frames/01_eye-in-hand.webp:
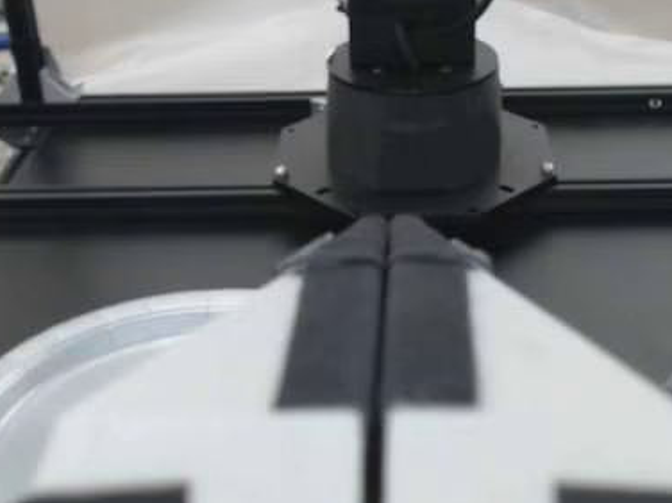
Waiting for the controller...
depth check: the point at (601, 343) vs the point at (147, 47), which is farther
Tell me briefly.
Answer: That's the point at (147, 47).
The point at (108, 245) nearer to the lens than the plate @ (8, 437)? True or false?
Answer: false
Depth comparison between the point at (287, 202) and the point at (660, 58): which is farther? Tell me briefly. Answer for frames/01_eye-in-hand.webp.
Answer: My answer is the point at (660, 58).
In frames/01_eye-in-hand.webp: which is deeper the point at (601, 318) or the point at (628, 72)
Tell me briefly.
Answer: The point at (628, 72), it's more distant.
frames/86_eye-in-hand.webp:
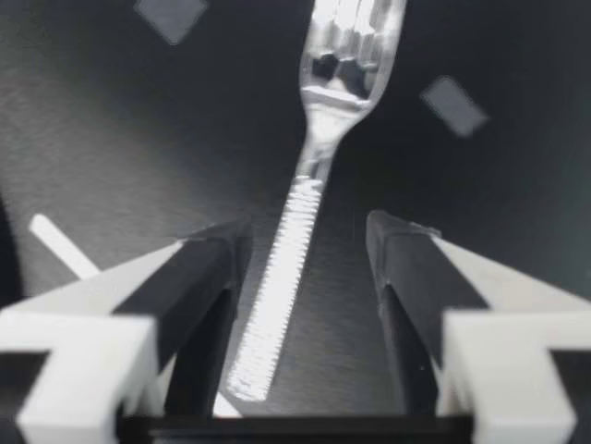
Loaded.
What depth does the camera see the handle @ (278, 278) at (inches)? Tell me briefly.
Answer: I'd estimate 8.9 in.
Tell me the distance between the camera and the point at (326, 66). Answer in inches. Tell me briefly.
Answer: About 7.6 in from the camera.
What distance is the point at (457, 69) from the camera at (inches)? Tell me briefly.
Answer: It's roughly 7.3 in from the lens.
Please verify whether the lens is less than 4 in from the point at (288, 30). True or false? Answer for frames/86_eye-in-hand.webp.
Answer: false
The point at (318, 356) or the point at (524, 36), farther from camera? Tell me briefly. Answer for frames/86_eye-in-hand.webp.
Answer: The farther one is the point at (318, 356).
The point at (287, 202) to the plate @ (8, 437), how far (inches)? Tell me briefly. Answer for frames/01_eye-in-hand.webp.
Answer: Around 10.6 in.
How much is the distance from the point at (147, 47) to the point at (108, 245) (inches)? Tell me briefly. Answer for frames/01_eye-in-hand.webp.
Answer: The distance is about 11.2 in.
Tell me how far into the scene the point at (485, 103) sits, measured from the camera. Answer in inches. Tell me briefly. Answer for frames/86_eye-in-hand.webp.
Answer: 7.4 in from the camera.
